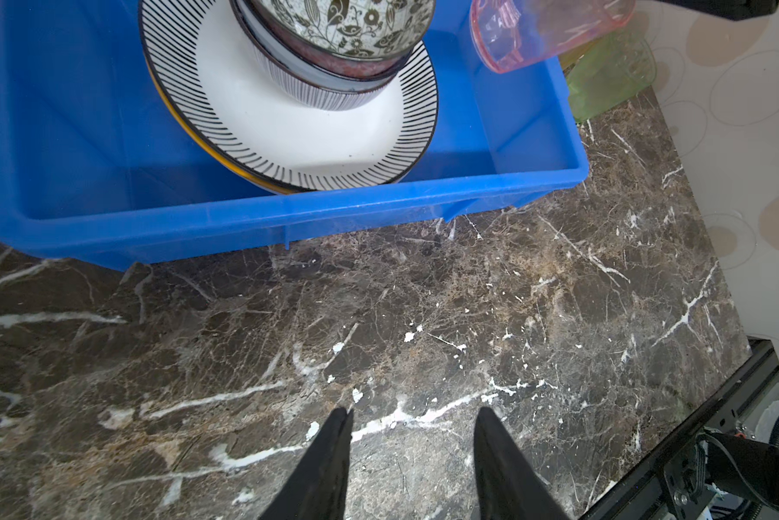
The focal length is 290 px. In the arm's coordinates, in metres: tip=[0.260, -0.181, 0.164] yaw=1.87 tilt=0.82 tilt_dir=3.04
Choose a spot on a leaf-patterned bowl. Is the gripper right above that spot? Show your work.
Leaf-patterned bowl: at (353, 37)
Where the gripper would land: (333, 380)
Gap right in the picture ≈ -0.014 m, after correcting for the viewing angle (in raw pixels, the point is right of the landing spot)
Gap up in the picture ≈ 0.225 m
Picture right, in the arm's axes = (cos(yaw), sin(yaw)) = (cos(1.87), sin(1.87)) = (-0.295, 0.956)
Picture up, in the arm's axes = (-sin(yaw), cos(yaw)) = (-0.956, -0.295)
Move = gap right * picture right + gap up * picture up = -0.014 * (-0.295, 0.956) + 0.225 * (-0.956, -0.295) = (-0.211, -0.080) m
Target = tip + move = (0.260, -0.181) + (-0.211, -0.080) = (0.049, -0.261) m
Length of the move = sqrt((-0.211)^2 + (-0.080)^2) = 0.226 m
Lined up (within 0.02 m)? 0.226 >= 0.02, so no
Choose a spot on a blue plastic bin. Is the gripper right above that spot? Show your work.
Blue plastic bin: at (117, 193)
Where the gripper would land: (333, 380)
Gap right in the picture ≈ -0.147 m
Gap up in the picture ≈ 0.113 m
Picture right, in the arm's axes = (cos(yaw), sin(yaw)) = (cos(1.87), sin(1.87)) = (-0.295, 0.956)
Picture up, in the arm's axes = (-sin(yaw), cos(yaw)) = (-0.956, -0.295)
Move = gap right * picture right + gap up * picture up = -0.147 * (-0.295, 0.956) + 0.113 * (-0.956, -0.295) = (-0.065, -0.174) m
Target = tip + move = (0.260, -0.181) + (-0.065, -0.174) = (0.195, -0.355) m
Length of the move = sqrt((-0.065)^2 + (-0.174)^2) = 0.186 m
Lined up (within 0.02 m)? 0.186 >= 0.02, so no
